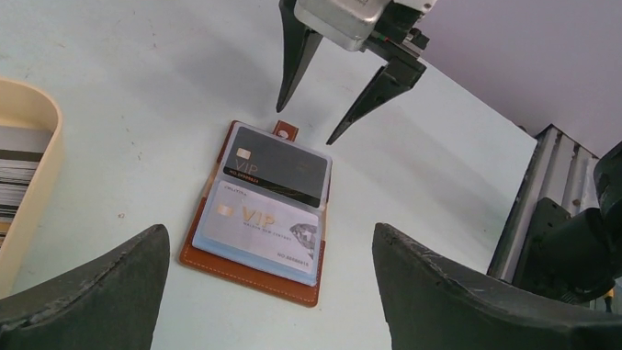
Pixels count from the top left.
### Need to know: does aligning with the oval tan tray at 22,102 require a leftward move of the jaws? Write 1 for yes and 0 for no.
1

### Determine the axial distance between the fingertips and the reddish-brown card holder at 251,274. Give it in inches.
It's 1.9 in.

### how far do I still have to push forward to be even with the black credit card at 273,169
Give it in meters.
0.144 m along the approach axis.

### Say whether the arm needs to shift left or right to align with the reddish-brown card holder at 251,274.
I'd say left.

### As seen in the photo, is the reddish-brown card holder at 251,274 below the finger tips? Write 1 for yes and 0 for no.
1.

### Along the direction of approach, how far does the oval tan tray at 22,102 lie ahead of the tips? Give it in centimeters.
13.9 cm in the pointing direction.

